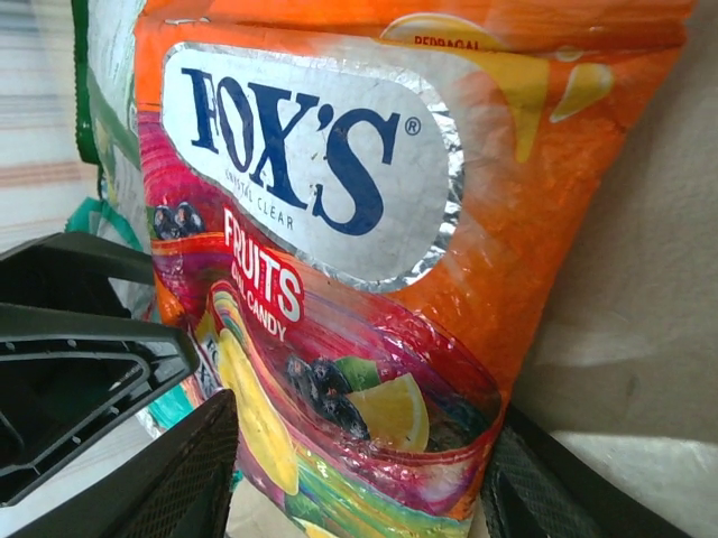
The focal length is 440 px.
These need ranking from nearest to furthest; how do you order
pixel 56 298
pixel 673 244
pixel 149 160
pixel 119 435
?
1. pixel 673 244
2. pixel 149 160
3. pixel 56 298
4. pixel 119 435

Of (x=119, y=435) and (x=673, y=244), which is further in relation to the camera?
(x=119, y=435)

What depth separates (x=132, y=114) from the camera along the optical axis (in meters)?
0.157

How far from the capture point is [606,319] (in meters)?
0.069

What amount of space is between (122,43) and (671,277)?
17.5cm

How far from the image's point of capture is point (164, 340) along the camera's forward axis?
0.421 ft

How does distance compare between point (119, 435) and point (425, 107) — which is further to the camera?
point (119, 435)

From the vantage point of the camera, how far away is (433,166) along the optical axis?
62 millimetres

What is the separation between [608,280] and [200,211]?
0.098m

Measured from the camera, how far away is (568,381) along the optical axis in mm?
78

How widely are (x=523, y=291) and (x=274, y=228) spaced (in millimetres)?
49

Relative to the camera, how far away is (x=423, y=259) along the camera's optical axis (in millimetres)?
67

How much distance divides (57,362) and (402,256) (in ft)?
0.471

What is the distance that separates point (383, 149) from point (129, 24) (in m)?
0.130

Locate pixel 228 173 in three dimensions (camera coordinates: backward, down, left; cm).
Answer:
(-9.9, -2.1, 2.9)

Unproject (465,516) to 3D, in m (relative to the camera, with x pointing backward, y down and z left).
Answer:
(-0.085, 0.049, -0.021)

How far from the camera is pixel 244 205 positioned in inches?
3.81

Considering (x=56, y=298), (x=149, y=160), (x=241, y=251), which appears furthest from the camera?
(x=56, y=298)

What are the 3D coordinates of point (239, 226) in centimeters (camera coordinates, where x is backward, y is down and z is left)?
(-10.1, -0.9, 2.7)

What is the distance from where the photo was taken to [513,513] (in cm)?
8.0

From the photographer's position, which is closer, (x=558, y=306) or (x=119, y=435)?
(x=558, y=306)

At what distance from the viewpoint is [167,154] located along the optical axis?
4.83 inches

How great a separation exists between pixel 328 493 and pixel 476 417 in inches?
1.88
